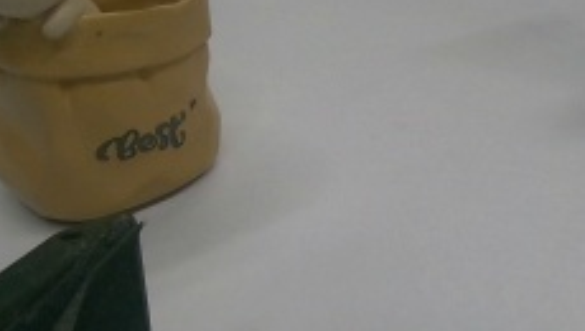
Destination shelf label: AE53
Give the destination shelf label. AE53
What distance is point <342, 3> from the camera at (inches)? 15.6 in.
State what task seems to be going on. The gripper may be approaching the tan pot, but the exact task isn't clear.
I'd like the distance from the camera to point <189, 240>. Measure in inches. 8.2 in.
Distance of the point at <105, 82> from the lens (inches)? 7.2 in.
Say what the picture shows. The picture shows a tan sack-shaped pot with dark lettering on a white surface, with a dark green angular object in front of it.
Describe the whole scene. A tan, sack-shaped pot with a folded rim and dark cursive lettering stands on a plain white surface, with part of a pale object visible at its top. A dark green, angular object, possibly part of the gripper, juts in from the lower left. The rest of the surface is empty apart from soft shadows.
